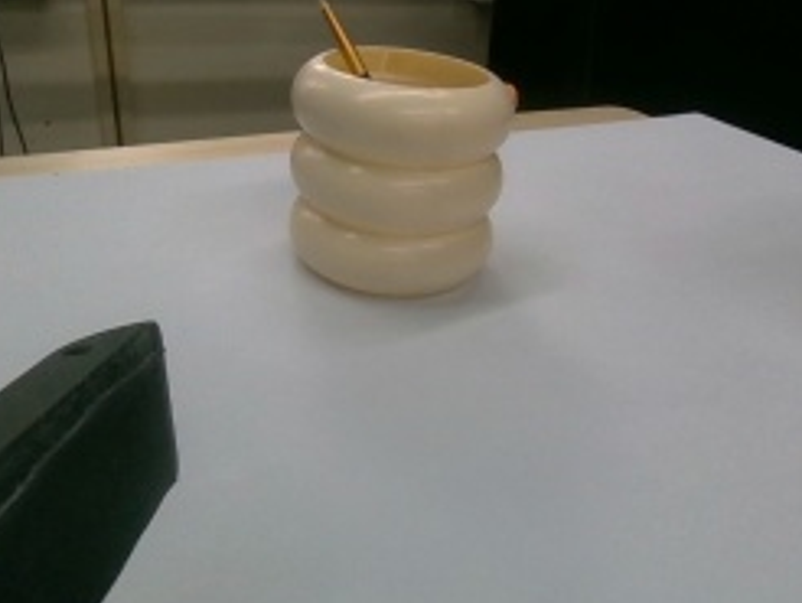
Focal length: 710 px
Before I pick it up, is the cup wider than 20 cm?
no
